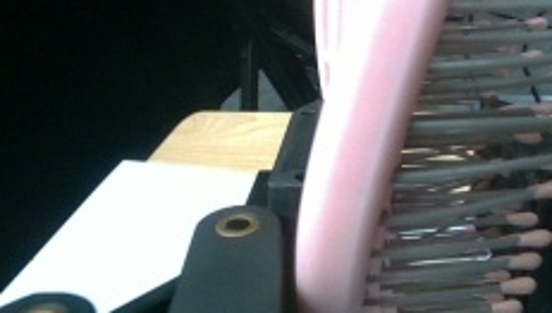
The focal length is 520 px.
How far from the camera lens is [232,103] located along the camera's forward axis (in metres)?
1.578

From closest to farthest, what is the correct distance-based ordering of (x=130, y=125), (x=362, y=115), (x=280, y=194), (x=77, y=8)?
(x=362, y=115), (x=280, y=194), (x=77, y=8), (x=130, y=125)

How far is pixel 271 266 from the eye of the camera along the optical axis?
0.222 ft

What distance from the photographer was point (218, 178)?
471 millimetres

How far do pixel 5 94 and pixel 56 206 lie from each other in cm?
26.1

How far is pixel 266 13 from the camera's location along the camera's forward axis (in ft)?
4.880

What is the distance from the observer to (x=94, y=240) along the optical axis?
499 millimetres

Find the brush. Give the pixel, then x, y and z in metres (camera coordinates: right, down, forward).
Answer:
(378, 70), at (0.011, -0.009, 0.055)

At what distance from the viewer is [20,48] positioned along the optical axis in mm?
1125

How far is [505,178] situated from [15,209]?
4.017 feet

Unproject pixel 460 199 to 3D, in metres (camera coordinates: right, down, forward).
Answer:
(0.026, 0.006, 0.070)

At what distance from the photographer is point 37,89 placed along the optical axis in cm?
115.8

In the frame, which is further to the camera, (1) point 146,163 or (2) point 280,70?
(2) point 280,70

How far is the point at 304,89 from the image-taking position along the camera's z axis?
5.240 ft

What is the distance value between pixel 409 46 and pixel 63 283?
1.557 feet

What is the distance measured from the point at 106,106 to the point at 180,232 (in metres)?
0.910

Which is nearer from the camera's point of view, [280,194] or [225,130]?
[280,194]

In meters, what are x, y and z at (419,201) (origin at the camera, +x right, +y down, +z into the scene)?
(0.020, 0.006, 0.071)
